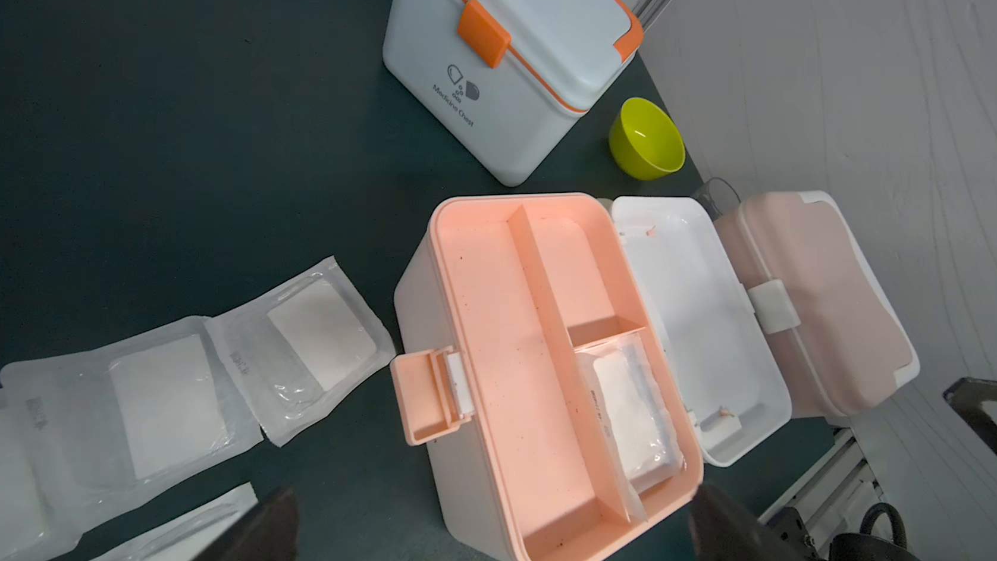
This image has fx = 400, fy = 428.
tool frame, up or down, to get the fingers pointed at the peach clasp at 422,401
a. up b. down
b
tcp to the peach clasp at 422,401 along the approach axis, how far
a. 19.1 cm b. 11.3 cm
b
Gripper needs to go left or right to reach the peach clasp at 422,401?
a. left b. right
a
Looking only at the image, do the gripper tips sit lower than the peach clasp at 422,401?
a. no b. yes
b
